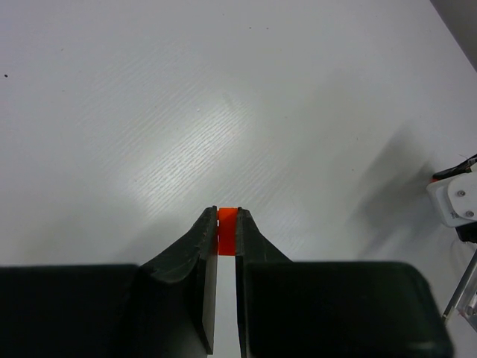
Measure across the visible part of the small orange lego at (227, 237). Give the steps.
Real span ≈ 2.2 cm
Edges: (227, 207), (227, 255)
Apparent span = 255 − 207 = 48 px
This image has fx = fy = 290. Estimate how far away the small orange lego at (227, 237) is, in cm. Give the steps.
Distance from the camera = focal length × real span ÷ apparent span = 290 × 2.2 ÷ 48 = 13.3 cm
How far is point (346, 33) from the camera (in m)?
0.383
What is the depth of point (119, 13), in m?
0.281
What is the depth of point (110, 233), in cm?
25.7
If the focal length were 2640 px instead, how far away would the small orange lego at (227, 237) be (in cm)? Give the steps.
Distance from the camera = focal length × real span ÷ apparent span = 2640 × 2.2 ÷ 48 = 121.0 cm
